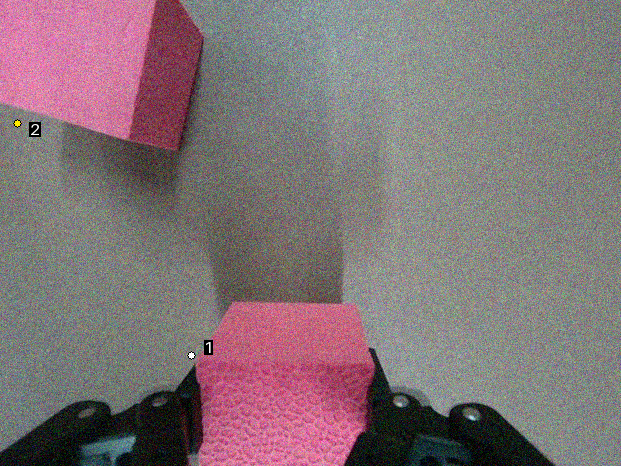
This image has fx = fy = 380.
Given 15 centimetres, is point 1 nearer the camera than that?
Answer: no
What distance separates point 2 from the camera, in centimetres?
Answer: 18.8
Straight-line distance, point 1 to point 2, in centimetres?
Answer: 14.9
